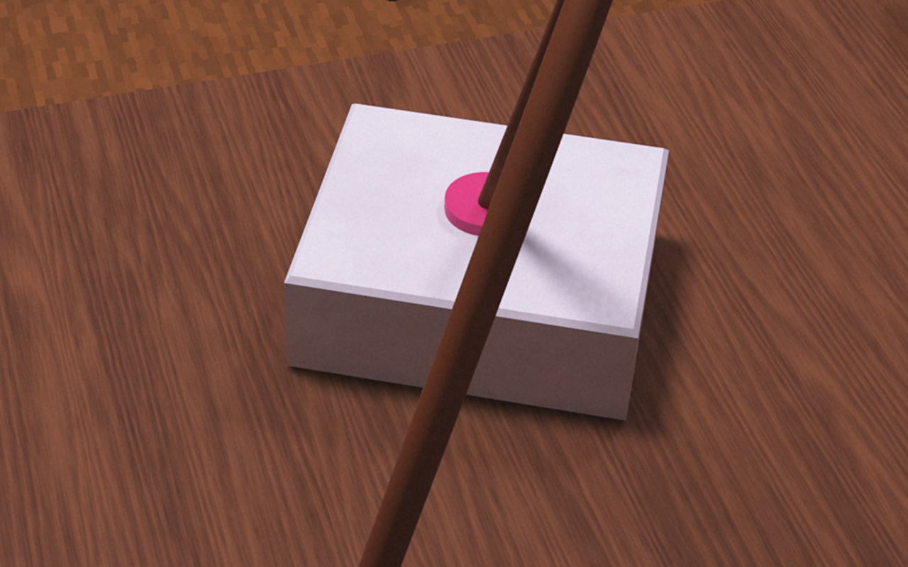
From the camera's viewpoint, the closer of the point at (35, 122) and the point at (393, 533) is the point at (393, 533).
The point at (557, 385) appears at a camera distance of 633 millimetres.
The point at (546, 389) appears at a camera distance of 635 millimetres.
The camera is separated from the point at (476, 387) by 641 millimetres.
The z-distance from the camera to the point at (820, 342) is 673 millimetres.
